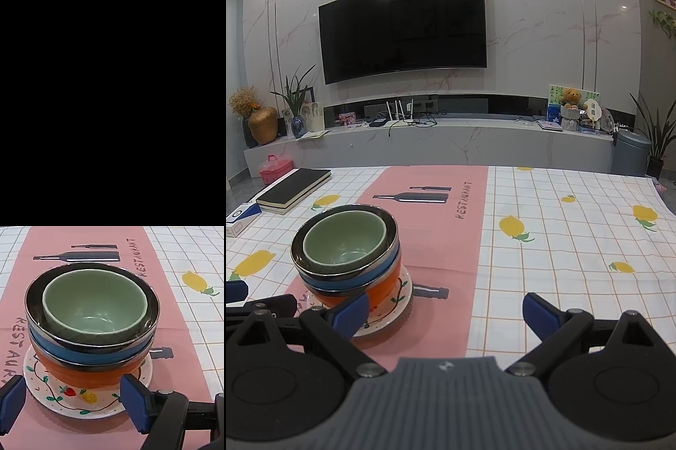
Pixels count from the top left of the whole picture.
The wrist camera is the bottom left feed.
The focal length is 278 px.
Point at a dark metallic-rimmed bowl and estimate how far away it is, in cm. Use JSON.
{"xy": [149, 322], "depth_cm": 23.4}
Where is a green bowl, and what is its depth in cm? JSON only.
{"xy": [94, 308], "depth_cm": 28.3}
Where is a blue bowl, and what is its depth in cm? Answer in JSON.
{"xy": [90, 358], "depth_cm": 21.6}
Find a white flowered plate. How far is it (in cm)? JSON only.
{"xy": [71, 400], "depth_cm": 27.7}
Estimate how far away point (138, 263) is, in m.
0.531
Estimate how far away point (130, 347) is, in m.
0.217
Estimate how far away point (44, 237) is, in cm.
63.9
